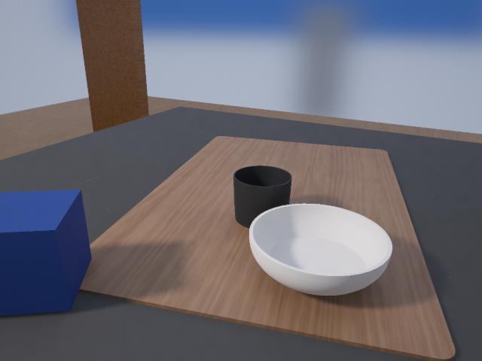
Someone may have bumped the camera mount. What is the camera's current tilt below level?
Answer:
22 deg
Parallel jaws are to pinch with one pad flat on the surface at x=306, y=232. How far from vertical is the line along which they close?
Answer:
41 deg
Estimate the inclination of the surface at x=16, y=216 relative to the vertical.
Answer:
90 deg
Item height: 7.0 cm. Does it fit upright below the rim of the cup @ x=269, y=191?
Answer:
no
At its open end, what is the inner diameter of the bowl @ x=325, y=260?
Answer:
9.1 cm
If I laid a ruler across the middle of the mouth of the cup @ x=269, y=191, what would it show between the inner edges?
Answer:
4.9 cm
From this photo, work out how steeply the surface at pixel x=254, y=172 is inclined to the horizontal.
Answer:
89 deg
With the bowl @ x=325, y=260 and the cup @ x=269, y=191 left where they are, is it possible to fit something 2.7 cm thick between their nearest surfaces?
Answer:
no
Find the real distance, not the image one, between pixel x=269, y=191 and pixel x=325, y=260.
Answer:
7.2 cm
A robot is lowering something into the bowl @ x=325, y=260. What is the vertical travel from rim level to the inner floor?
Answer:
2.3 cm
